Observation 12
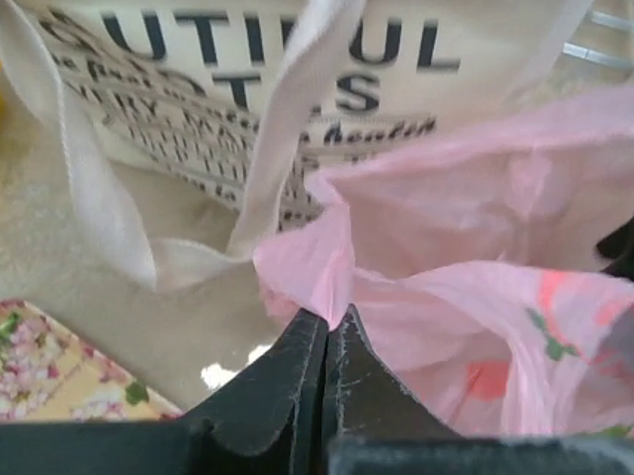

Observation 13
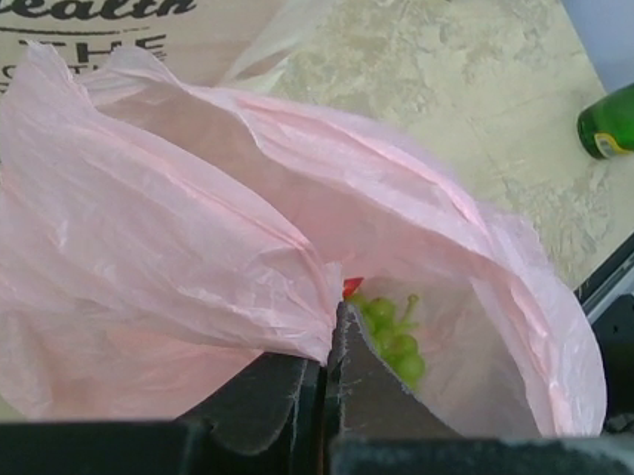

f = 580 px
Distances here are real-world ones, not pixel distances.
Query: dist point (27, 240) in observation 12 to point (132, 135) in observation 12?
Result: Estimated: 5.7 inches.
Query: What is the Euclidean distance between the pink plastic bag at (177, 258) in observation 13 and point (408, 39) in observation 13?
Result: Roughly 17.1 inches in a straight line.
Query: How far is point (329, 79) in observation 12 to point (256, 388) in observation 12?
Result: Around 6.1 inches.
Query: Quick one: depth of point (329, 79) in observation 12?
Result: 8.7 inches, roughly.
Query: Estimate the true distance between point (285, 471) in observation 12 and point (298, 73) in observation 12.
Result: Around 6.6 inches, point to point.
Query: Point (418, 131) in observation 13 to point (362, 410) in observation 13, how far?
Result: It's about 16.6 inches.
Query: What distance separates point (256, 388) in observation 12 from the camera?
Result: 3.6 inches, roughly.
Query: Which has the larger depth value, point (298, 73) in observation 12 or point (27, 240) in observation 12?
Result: Point (27, 240) in observation 12 is the farther one.
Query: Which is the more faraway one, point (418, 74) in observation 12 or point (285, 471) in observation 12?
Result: Point (418, 74) in observation 12 is the farther one.
